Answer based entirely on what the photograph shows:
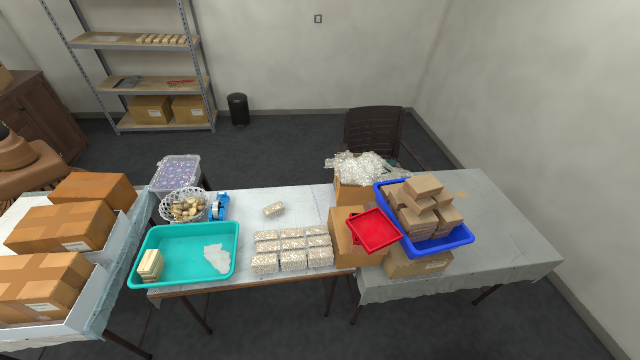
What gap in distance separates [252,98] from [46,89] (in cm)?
194.3

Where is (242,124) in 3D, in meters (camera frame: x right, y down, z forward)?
(-1.010, -0.723, 3.243)

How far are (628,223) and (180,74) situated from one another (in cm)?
416.1

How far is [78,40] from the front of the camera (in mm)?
2348

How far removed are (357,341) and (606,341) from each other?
1.673 meters

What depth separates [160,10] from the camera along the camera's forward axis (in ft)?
8.374

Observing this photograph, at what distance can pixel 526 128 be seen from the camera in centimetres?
211.5

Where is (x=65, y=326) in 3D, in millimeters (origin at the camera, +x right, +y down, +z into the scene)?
(-869, 500, 850)

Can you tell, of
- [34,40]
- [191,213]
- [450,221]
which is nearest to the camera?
[450,221]

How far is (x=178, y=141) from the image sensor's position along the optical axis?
9.699 feet

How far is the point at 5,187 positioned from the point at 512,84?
3.736m

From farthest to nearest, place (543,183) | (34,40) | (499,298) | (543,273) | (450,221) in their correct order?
(34,40), (543,183), (499,298), (543,273), (450,221)

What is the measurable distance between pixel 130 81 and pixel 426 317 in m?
3.677

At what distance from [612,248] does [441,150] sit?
1.816 meters

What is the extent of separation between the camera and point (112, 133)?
2.980 metres

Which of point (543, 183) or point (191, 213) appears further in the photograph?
point (543, 183)

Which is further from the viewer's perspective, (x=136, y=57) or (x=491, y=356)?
(x=136, y=57)

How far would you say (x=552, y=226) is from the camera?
1.959 m

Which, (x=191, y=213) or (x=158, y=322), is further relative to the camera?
(x=158, y=322)

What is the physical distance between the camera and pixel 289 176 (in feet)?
8.702

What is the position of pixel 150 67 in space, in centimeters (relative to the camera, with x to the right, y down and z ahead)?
(-197.3, -130.9, 289.7)

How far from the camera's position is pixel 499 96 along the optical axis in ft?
7.707

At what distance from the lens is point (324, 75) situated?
3285mm
